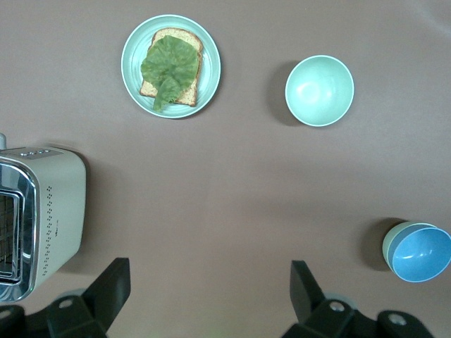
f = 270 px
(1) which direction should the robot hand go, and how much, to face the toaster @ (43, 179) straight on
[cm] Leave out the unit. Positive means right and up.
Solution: [-29.4, 2.5]
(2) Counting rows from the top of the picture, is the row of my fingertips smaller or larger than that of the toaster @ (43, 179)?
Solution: larger
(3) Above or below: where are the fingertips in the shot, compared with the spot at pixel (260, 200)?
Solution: below
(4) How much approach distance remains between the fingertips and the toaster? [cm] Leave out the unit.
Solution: 28.5
